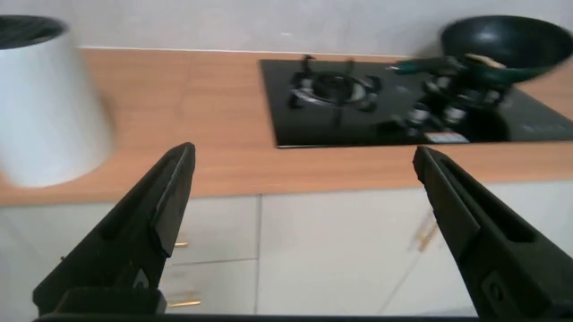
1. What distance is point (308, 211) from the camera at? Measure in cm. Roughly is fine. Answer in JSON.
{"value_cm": 53}
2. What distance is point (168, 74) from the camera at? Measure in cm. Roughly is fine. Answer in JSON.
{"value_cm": 74}
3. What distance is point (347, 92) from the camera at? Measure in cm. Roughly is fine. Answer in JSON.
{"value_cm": 69}
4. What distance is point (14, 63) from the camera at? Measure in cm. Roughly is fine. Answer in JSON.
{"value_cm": 33}
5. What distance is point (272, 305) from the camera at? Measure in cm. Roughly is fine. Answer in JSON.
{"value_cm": 82}
